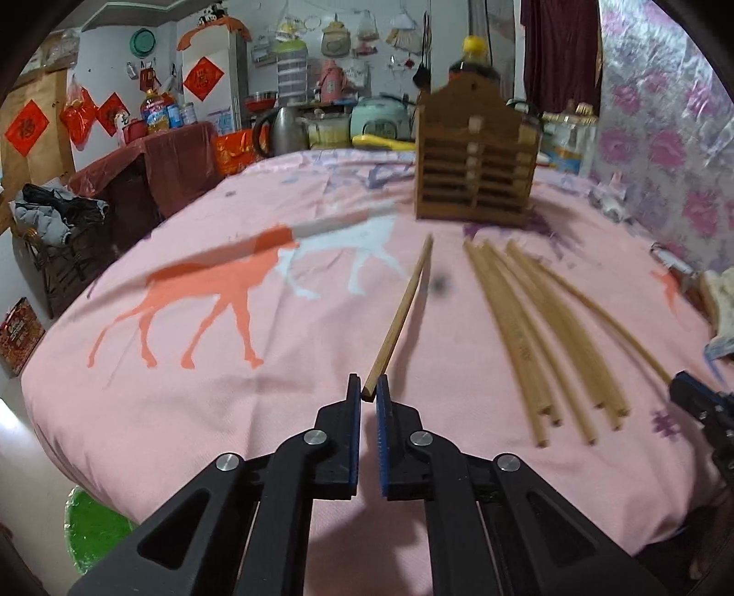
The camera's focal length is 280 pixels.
Input: Can you see whether the spot at pixel 339,239 or the spot at pixel 550,286 is farther from the camera?
Output: spot at pixel 339,239
Input: Say the depth of the spot at pixel 528,94. Measure in cm. Just the number.
Output: 76.3
Input: For this image, is the wooden slatted utensil holder less than 10 cm away from the camera? (Use can't see it if it's out of view.)
Output: no
Input: I'm checking: the pink tablecloth near 229,413 further than 6 cm from the camera? (Use can't see it if it's out of view.)
Output: yes
